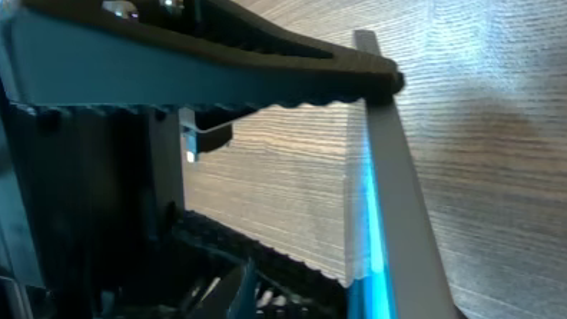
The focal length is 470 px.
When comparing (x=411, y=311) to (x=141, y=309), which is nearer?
(x=411, y=311)

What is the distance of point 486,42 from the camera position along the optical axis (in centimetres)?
20.2

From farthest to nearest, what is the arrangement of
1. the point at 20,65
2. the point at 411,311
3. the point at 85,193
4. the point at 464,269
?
the point at 464,269 > the point at 85,193 > the point at 20,65 > the point at 411,311

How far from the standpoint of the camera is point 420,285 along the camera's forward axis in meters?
0.07

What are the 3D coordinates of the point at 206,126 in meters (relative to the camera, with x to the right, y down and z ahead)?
(-0.031, -0.014, 0.194)

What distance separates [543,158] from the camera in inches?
6.94

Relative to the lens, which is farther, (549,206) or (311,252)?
(311,252)

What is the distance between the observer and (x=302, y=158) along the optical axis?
12.81 inches

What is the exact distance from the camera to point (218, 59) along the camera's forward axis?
3.70 inches

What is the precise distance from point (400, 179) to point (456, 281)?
14.7 centimetres

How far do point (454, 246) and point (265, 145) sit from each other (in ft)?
0.64

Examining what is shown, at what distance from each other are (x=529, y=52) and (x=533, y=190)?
5.8 centimetres

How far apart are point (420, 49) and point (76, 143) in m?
0.18

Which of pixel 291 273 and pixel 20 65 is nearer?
pixel 20 65

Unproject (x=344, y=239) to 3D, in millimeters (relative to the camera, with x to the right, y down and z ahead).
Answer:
(37, 48, 282)

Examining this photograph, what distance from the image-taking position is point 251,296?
100 millimetres

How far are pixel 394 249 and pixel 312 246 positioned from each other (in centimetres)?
23.8

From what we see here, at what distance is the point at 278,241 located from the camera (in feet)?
1.13

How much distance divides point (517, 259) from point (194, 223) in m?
0.13

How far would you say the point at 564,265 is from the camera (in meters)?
0.17

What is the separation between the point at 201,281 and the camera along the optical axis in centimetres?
16.0

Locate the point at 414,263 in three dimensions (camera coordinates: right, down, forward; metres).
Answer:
(0.020, 0.016, 0.071)

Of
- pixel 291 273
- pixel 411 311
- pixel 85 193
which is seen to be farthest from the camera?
pixel 291 273
